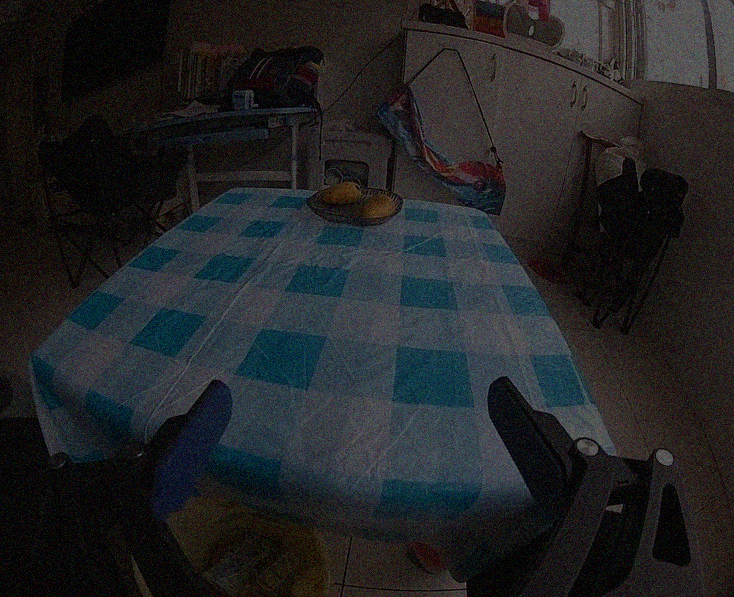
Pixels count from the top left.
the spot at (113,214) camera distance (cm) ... 76.1
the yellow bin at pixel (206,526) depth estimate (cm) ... 30.7
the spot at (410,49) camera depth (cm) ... 95.6
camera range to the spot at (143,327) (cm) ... 22.4
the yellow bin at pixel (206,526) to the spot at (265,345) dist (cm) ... 32.1
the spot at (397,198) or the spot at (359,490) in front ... spot at (359,490)
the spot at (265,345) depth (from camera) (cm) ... 22.8
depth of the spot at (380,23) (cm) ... 105.4
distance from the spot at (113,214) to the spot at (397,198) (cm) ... 92.3
